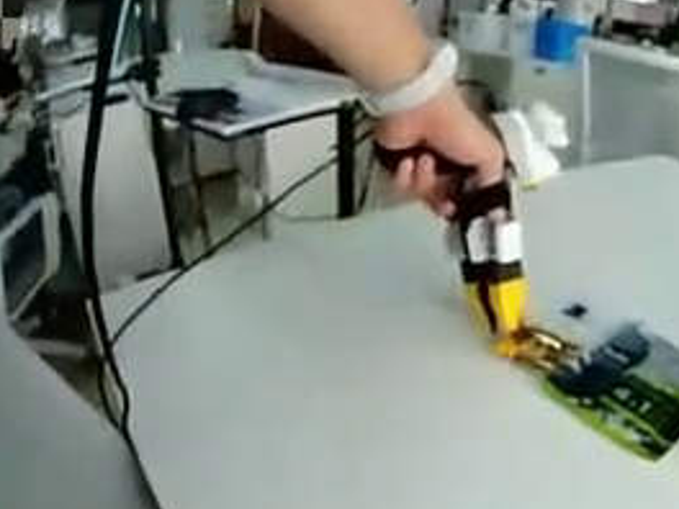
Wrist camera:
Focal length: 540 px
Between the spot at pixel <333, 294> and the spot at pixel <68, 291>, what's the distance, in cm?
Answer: About 153.9 centimetres.
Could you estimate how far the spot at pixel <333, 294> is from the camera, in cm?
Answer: About 52.9 centimetres.
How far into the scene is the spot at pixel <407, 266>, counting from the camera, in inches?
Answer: About 22.6 inches.
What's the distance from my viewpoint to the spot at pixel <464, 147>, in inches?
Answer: About 15.5 inches.
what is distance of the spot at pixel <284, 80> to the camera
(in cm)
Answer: About 91.4 centimetres.
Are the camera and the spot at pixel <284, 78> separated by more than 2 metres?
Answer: Nope.
